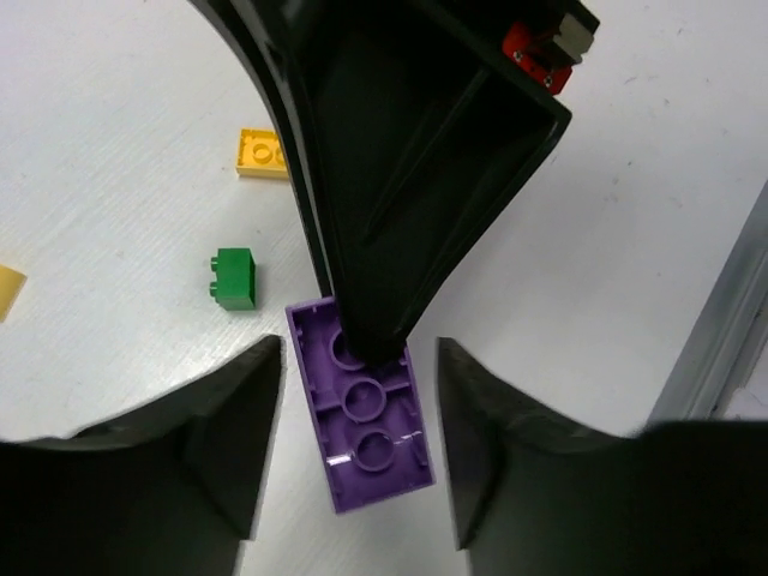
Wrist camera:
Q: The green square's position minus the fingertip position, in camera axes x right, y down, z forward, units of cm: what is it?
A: [-7.8, -1.9, 12.9]
